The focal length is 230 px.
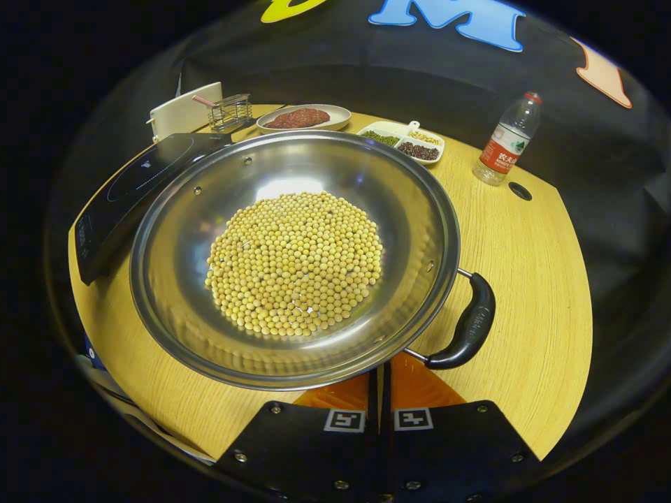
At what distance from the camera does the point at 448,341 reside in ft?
0.52

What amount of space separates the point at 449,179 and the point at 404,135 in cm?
14.0

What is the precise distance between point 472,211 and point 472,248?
0.252ft

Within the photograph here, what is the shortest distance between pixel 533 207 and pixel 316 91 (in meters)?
0.61

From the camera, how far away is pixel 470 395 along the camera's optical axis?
0.12 meters

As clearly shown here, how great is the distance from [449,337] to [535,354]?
108mm

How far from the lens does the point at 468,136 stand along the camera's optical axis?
381mm

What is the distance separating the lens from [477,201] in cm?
27.3

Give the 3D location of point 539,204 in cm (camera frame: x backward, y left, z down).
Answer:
(-27.7, -36.7, -10.6)

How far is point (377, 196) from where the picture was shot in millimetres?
208

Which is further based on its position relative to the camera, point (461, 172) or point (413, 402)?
point (461, 172)

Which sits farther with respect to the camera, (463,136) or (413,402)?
(463,136)

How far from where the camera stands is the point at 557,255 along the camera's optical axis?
206 mm

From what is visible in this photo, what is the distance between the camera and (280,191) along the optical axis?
0.775 ft

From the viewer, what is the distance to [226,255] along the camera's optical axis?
19.6 cm

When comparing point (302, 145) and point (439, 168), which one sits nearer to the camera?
point (302, 145)

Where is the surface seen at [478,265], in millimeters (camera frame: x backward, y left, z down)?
(-205, -152, 16)

